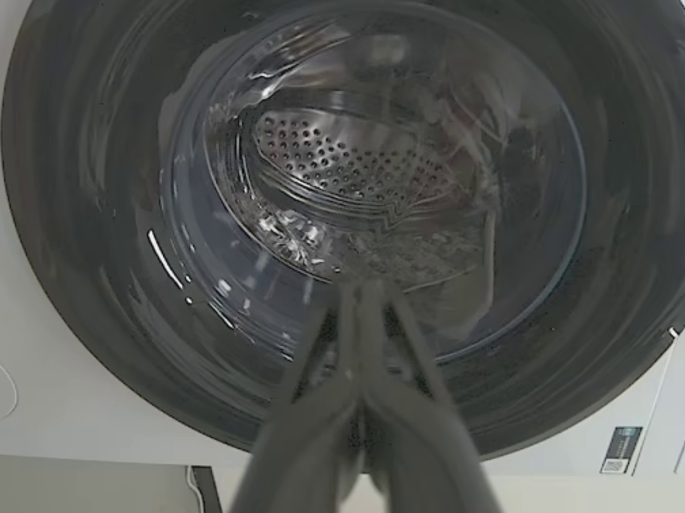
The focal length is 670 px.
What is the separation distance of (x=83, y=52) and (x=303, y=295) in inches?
10.45

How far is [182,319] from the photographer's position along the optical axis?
1.794 feet

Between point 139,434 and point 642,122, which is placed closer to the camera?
point 642,122

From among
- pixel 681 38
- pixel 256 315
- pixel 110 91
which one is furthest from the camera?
pixel 256 315

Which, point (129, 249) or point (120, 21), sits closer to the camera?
point (120, 21)

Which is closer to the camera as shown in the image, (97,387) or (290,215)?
(290,215)

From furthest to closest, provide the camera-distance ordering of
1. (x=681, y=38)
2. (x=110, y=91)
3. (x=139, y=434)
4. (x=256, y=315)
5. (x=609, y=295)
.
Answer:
(x=139, y=434), (x=256, y=315), (x=609, y=295), (x=110, y=91), (x=681, y=38)

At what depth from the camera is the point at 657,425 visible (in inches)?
24.43

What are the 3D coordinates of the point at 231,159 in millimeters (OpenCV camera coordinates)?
(-85, -75, 509)

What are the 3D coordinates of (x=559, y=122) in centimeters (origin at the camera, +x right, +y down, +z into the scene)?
(14.5, -9.0, 43.9)

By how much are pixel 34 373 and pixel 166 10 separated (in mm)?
391

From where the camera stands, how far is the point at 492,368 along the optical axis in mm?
541

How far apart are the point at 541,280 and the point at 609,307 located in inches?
2.06

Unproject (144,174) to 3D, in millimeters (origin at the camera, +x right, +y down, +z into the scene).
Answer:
(-142, -60, 479)

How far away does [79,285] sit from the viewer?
52.3 centimetres

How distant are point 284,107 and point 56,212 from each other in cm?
18.0

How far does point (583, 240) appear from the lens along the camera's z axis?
1.559 ft

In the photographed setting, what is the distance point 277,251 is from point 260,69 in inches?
6.66

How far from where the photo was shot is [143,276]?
523 mm

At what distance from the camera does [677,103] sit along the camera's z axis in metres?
0.395

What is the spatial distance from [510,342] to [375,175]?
0.556 feet

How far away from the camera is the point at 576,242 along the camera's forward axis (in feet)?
1.570

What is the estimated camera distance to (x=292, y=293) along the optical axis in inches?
22.75
